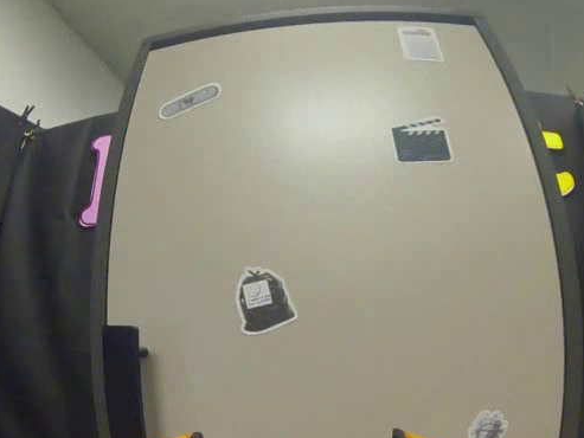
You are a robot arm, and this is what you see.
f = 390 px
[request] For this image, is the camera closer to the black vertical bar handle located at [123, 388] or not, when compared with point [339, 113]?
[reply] yes
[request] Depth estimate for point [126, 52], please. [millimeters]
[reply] 2107
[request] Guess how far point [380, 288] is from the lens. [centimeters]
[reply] 25.7
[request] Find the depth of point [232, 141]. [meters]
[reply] 0.323
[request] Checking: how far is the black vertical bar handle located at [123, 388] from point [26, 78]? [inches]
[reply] 91.4
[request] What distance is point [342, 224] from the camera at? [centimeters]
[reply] 27.9
